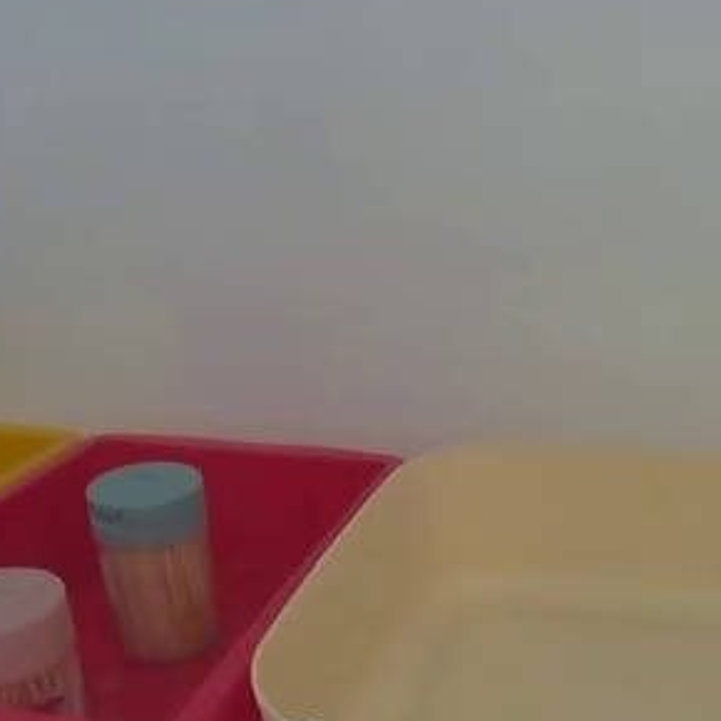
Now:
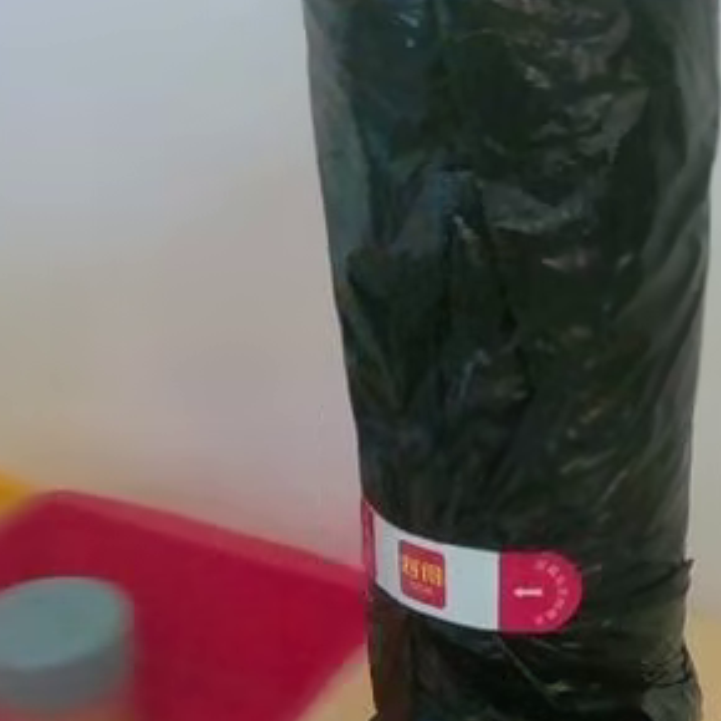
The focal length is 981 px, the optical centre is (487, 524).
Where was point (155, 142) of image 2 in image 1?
[45, 153]
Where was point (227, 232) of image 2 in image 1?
[115, 218]
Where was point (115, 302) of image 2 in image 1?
[18, 294]
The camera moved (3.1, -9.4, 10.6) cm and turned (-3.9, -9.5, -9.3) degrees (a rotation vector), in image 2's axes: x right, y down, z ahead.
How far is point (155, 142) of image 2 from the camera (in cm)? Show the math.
Same point in image 1: (45, 153)
Lens distortion: small
Without the rotation = (45, 153) rotated by (3.9, 9.5, 9.3) degrees = (286, 44)
Parallax in x = 286 − 155 = 131 px
Pixels from centre = 286 − 487 = -201 px
Depth = (focal length × move right − pixels from centre × move ahead) / parallax = (981 × 3.1 − (-201) × 10.6) / 131 = (3041.1 − (-2130.6)) / 131 = 5171.7 / 131 = 39.5 cm
